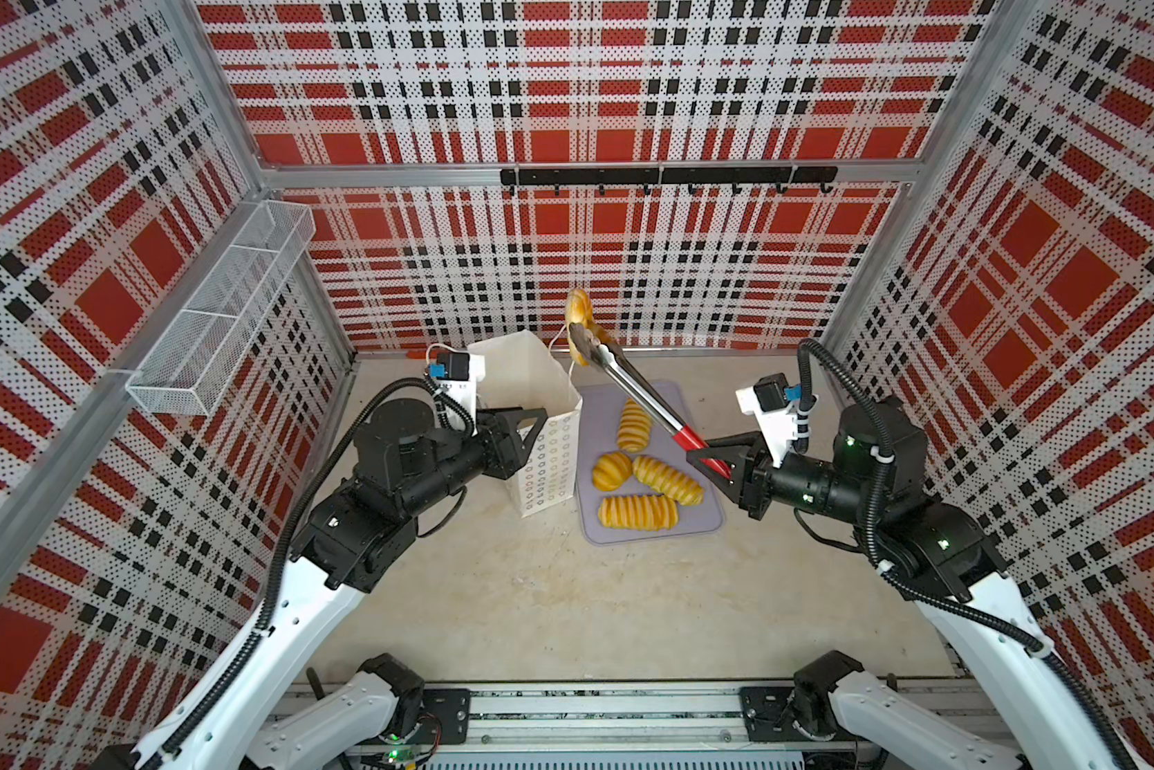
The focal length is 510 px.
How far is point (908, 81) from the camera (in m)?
0.815
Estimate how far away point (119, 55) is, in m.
0.648
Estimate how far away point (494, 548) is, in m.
0.920
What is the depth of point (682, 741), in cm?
73.7
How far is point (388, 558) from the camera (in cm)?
46.4
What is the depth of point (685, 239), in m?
1.055
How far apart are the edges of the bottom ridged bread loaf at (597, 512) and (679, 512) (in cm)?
14.9
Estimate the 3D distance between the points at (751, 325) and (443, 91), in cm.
82.6
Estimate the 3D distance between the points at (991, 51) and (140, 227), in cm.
124.6
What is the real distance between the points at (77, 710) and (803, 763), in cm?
92.2
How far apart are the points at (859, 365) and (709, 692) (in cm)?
78.1
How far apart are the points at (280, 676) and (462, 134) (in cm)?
82.8
